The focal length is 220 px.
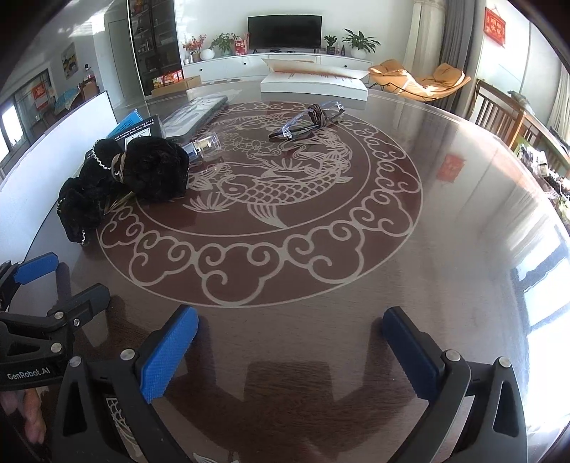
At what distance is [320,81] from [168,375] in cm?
45.4

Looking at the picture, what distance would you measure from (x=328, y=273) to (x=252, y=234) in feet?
0.182

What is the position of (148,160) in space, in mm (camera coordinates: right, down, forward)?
(-109, -65, 135)

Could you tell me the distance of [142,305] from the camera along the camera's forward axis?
0.113 metres

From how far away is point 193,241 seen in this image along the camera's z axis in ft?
0.463

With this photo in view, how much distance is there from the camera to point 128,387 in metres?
0.044

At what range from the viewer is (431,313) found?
0.363 feet

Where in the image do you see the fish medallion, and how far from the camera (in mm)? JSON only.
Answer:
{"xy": [263, 192], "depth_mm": 168}

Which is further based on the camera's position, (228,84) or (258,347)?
(228,84)

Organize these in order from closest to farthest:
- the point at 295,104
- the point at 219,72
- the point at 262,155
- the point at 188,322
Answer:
the point at 188,322, the point at 262,155, the point at 295,104, the point at 219,72

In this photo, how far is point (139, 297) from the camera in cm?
11.5

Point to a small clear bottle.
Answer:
[202, 147]

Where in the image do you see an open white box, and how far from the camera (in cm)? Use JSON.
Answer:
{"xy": [314, 89], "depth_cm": 32.8}

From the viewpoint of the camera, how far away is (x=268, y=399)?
0.286 feet

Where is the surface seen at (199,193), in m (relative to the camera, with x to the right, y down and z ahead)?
(-0.075, -0.043, 0.170)

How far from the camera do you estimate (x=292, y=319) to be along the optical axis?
4.41 inches

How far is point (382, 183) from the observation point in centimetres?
17.8

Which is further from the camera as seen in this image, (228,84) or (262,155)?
(228,84)

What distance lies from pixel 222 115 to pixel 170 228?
0.217m

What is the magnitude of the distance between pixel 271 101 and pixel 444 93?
6.558ft
